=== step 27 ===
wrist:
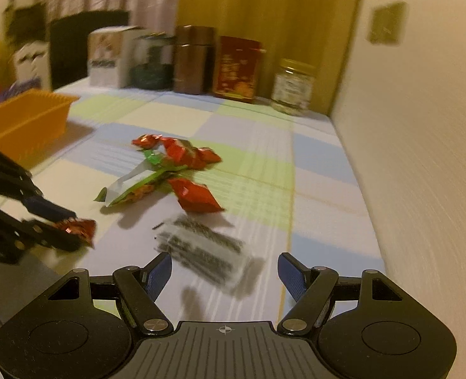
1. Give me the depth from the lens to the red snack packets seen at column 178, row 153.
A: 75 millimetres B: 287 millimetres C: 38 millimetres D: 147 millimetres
B: 287 millimetres
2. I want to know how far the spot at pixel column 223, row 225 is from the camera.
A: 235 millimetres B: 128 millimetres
A: 235 millimetres
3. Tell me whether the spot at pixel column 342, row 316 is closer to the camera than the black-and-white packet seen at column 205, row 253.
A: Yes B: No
A: Yes
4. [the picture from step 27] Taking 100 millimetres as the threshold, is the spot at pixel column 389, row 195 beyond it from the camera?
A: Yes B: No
A: Yes
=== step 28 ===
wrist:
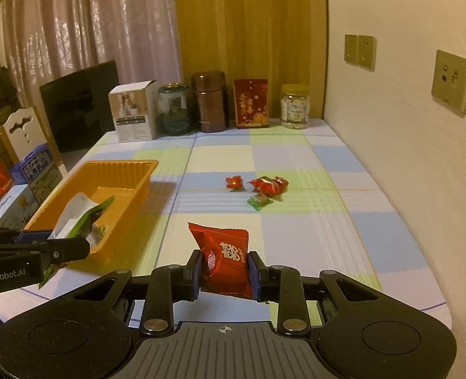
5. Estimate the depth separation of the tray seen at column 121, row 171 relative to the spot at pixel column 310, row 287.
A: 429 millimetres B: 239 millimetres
A: 429 millimetres
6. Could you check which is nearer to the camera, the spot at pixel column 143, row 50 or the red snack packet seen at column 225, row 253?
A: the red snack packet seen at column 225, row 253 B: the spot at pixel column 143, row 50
A: the red snack packet seen at column 225, row 253
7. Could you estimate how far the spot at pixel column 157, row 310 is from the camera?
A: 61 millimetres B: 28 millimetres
A: 61 millimetres
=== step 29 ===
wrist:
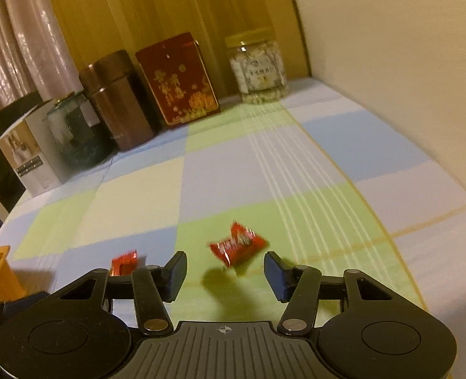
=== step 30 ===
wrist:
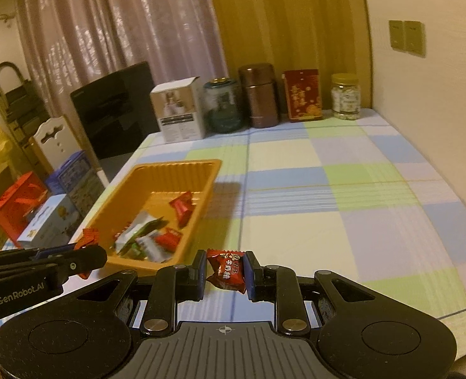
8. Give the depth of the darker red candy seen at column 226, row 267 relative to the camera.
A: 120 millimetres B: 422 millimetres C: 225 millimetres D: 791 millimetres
A: 120 millimetres
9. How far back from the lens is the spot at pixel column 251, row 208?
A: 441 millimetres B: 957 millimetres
A: 441 millimetres
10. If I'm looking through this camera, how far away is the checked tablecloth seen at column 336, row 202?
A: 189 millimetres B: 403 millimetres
B: 403 millimetres
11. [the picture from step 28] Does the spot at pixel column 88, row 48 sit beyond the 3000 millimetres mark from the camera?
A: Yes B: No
B: No
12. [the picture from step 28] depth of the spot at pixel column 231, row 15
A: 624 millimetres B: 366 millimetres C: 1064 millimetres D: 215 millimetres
A: 624 millimetres
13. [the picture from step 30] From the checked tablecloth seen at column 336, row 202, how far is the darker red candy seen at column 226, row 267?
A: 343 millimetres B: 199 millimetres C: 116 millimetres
A: 343 millimetres
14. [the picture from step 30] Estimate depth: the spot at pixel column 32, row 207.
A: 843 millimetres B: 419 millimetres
A: 843 millimetres
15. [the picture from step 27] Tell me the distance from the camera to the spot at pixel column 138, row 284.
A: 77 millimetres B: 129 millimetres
A: 77 millimetres
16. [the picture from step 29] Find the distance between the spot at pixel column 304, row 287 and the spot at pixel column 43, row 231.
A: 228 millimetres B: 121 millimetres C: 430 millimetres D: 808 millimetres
C: 430 millimetres
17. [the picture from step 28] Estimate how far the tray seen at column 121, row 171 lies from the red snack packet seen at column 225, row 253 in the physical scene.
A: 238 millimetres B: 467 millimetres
B: 467 millimetres
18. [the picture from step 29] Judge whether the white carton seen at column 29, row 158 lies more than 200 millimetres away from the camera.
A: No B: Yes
B: Yes
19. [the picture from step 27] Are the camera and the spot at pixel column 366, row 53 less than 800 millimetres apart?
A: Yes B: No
A: Yes
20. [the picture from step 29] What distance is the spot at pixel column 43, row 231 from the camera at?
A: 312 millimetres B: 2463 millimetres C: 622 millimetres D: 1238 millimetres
A: 312 millimetres
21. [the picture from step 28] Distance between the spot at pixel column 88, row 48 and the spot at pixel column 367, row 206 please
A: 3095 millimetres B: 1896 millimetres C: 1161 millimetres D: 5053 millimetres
B: 1896 millimetres
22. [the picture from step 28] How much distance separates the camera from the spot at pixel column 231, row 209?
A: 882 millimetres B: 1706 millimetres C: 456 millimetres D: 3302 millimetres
C: 456 millimetres
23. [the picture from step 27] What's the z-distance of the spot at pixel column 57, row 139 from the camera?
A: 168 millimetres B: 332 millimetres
B: 332 millimetres
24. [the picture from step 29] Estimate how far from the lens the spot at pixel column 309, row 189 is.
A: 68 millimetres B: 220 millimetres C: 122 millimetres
B: 220 millimetres
